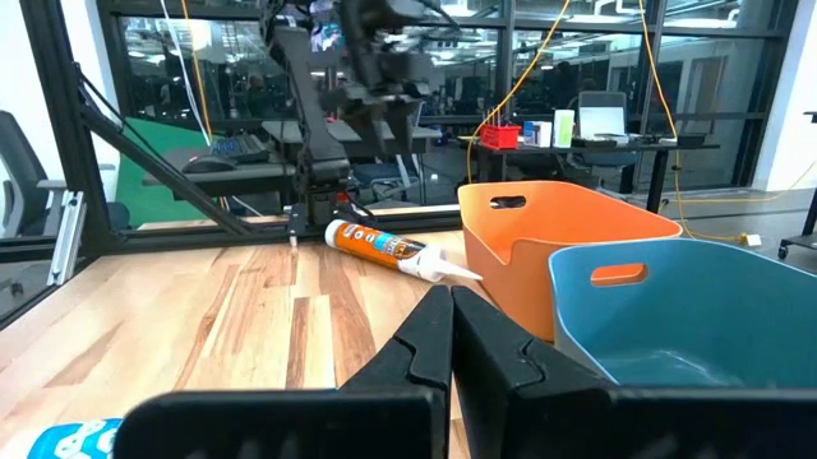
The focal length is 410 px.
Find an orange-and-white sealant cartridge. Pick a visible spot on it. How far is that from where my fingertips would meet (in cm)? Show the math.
Where the fingertips would meet: at (456, 302), depth ≈ 10.9 cm
Orange-and-white sealant cartridge: at (381, 247), depth ≈ 62.6 cm
Forward = object depth − fingertip depth = 62.6 − 10.9 = 51.7 cm
Right of the fingertips ≈ -6.4 cm
Down from the fingertips ≈ 0.6 cm
Total distance = √(forward² + right² + down²) = √(51.7² + (-6.4)² + 0.6²) = 52.1 cm
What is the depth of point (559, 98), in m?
3.83
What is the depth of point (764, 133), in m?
4.29
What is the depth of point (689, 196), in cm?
420.8
